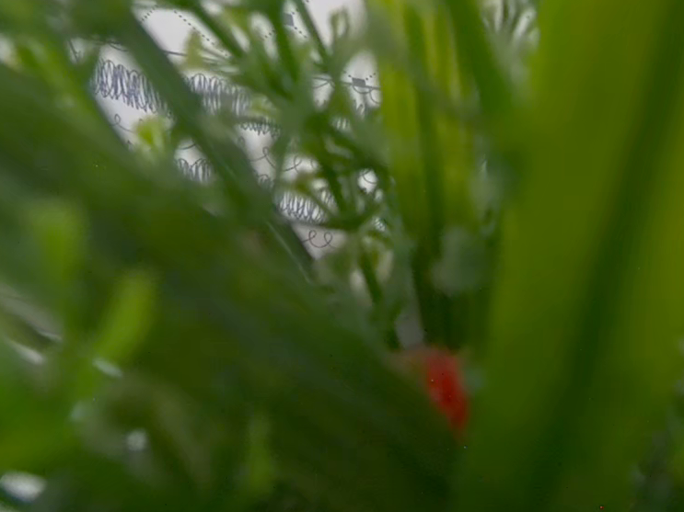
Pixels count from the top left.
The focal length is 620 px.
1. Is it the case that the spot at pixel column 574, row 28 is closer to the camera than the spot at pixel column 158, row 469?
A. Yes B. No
A.
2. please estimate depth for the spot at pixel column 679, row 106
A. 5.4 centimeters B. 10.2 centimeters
A.
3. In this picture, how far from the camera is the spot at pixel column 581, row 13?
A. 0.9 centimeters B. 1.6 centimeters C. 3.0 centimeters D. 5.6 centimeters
D.
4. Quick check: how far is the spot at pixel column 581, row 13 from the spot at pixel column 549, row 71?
0.7 centimeters
